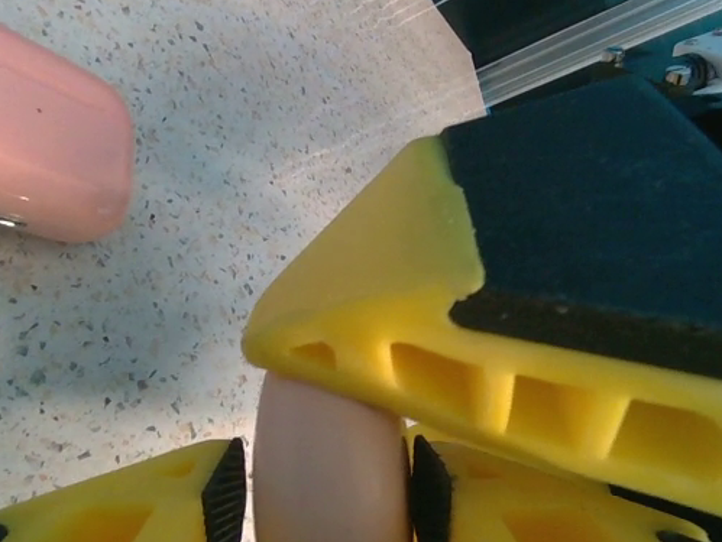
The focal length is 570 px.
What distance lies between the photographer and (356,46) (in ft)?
1.184

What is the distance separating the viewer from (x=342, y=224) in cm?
7.7

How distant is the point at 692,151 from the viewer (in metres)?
0.064

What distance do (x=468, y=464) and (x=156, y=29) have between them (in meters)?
0.180

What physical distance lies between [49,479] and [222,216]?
4.02 inches

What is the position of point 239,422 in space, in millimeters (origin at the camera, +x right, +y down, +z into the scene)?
(-38, 48, 175)

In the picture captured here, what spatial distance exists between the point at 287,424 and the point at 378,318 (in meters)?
0.022

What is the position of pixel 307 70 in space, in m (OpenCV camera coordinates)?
(-0.028, -0.104, 0.287)

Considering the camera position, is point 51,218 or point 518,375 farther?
point 51,218

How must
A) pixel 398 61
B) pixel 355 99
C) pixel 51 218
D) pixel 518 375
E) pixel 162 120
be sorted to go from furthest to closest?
pixel 398 61
pixel 355 99
pixel 162 120
pixel 51 218
pixel 518 375

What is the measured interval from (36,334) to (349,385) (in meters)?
0.090

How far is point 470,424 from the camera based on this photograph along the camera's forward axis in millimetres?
66

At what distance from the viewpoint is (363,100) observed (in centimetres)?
34.4

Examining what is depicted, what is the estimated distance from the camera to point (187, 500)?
0.068m

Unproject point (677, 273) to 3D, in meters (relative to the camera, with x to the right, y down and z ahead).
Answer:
(0.028, 0.000, 0.052)

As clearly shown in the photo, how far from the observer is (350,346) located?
6.7cm

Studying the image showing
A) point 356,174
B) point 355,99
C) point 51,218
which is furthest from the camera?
point 355,99

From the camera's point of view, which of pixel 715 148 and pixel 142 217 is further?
pixel 142 217

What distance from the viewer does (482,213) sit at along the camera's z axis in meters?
0.063

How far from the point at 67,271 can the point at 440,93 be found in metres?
0.438

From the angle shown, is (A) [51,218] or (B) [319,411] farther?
(A) [51,218]

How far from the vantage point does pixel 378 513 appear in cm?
7.1

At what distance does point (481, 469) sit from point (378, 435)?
17 mm
